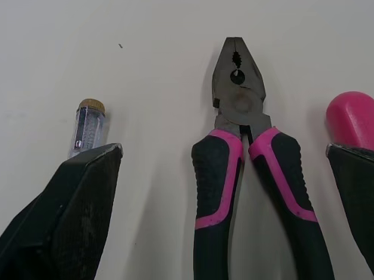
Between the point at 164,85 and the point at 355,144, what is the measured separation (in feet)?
0.33

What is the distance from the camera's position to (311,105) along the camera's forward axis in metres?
0.16

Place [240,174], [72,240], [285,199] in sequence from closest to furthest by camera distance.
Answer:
[72,240]
[285,199]
[240,174]

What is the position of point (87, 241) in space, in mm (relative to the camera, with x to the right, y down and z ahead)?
(-23, 24, 72)

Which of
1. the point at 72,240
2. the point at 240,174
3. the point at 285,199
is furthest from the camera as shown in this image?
the point at 240,174

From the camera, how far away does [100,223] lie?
80 millimetres

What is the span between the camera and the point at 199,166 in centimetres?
12.8

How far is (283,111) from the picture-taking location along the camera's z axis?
6.18 inches

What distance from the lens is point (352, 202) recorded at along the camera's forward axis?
0.08 m

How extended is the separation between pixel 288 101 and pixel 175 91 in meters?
0.06

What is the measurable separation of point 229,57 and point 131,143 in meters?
0.07

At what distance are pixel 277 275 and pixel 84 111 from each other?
0.11m

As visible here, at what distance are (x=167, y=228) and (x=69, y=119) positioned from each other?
0.256 feet

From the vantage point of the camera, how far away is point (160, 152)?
152 mm

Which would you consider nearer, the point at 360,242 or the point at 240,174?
the point at 360,242

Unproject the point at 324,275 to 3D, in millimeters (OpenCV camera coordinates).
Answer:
(49, 48, 105)

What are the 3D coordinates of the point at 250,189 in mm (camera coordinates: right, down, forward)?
(31, 24, 144)

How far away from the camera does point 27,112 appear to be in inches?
6.37

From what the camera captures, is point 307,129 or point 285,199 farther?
point 307,129

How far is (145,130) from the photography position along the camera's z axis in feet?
0.51

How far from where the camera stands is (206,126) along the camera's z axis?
0.16 m

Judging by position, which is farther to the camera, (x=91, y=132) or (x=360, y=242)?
(x=91, y=132)

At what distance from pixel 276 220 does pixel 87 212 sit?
94 millimetres
